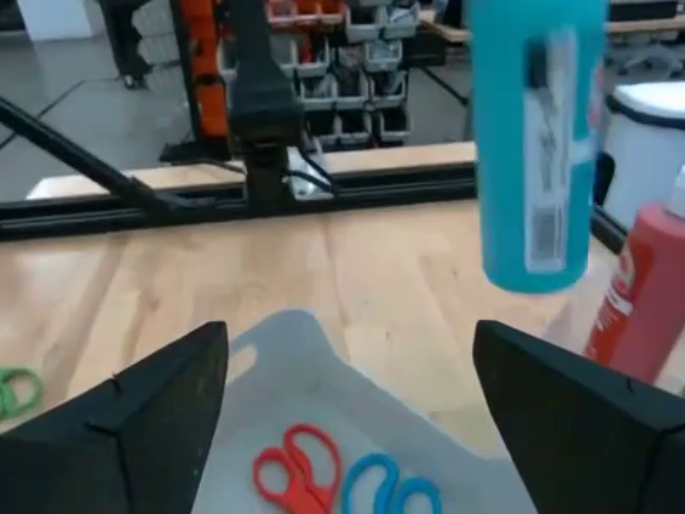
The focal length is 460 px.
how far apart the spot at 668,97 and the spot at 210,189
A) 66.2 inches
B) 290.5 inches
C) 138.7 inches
A
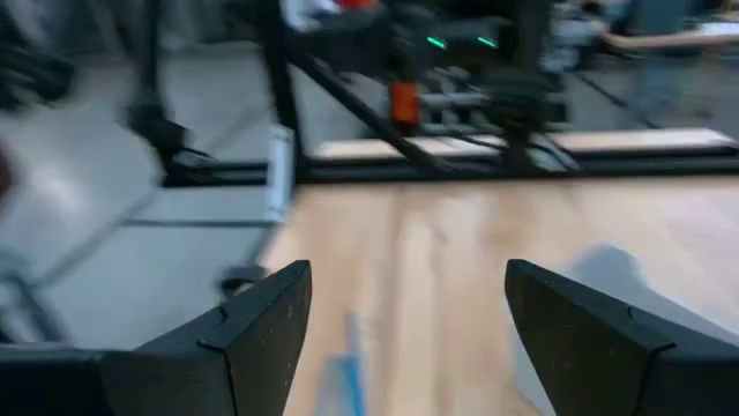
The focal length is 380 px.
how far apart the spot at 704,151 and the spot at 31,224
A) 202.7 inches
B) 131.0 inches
B
